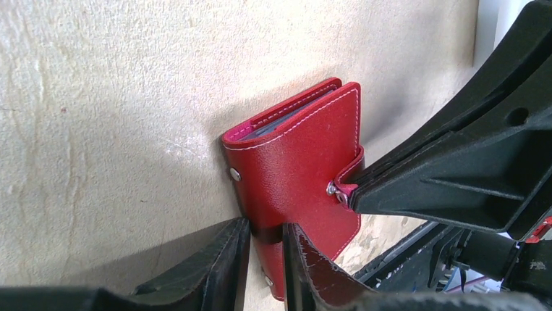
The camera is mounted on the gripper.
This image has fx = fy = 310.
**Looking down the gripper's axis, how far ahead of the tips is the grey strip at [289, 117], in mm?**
33 millimetres ahead.

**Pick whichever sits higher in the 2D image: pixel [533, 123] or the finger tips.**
Pixel [533, 123] is higher in the 2D image.

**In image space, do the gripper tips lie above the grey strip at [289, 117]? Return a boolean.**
False.

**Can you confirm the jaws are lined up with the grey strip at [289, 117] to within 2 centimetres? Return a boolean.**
False

